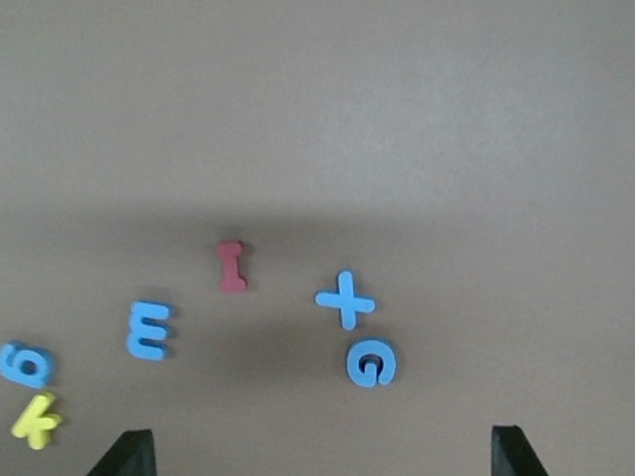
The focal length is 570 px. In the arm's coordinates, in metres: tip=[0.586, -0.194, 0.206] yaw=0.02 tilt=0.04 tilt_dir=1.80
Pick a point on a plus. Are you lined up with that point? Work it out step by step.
Plus: at (350, 303)
Where the gripper would land: (345, 298)
Error right in the image: about 0.003 m
Error up in the image: about -0.003 m
Image right, in the arm's axes = (cos(yaw), sin(yaw)) = (cos(0.02), sin(0.02)) = (1.000, 0.020)
Image up, in the arm's axes = (-sin(yaw), cos(yaw)) = (-0.020, 1.000)
Move = error right * image right + error up * image up = 0.003 * (1.000, 0.020) + (-0.003) * (-0.020, 1.000) = (0.003, -0.003) m
Goal = tip + move = (0.586, -0.194) + (0.003, -0.003) = (0.589, -0.197) m
Distance to move = sqrt(0.003^2 + (-0.003)^2) = 0.004 m
Lined up (within 0.02 m)? 0.004 < 0.02, so yes
